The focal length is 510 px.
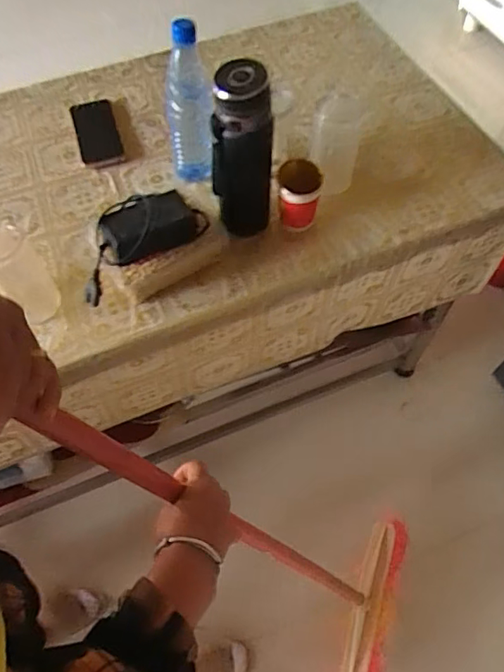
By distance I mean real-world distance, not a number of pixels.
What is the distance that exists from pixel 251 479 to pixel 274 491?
7.4cm

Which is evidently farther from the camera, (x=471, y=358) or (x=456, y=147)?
(x=471, y=358)

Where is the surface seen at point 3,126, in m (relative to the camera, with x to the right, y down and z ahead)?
(-0.458, -0.384, 0.933)

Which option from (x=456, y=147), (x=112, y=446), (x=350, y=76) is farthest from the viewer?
(x=350, y=76)

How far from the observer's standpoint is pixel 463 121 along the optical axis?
2.983 feet

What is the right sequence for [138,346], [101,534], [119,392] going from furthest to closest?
[101,534]
[119,392]
[138,346]

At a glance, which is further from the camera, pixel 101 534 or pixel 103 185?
pixel 101 534

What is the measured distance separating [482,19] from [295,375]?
1660 mm

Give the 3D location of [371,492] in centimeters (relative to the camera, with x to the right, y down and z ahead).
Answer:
(32.1, 41.9, 135.9)

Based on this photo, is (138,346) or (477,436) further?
(477,436)

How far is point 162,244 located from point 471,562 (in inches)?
42.10

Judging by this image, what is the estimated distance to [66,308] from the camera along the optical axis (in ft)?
2.385

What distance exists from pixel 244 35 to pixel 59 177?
50.2cm

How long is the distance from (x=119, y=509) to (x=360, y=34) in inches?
45.24

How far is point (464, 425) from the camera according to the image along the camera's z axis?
128.7 cm

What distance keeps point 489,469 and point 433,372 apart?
26.8 cm

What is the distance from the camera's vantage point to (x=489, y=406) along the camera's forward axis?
1.263 metres

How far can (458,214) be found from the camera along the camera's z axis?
31.52 inches

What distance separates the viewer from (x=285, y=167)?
749mm

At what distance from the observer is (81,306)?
0.723 m

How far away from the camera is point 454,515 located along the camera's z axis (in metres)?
1.264

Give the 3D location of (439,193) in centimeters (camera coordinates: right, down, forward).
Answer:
(29.8, -22.7, 82.7)

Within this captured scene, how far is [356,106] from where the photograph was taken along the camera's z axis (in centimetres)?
72.7
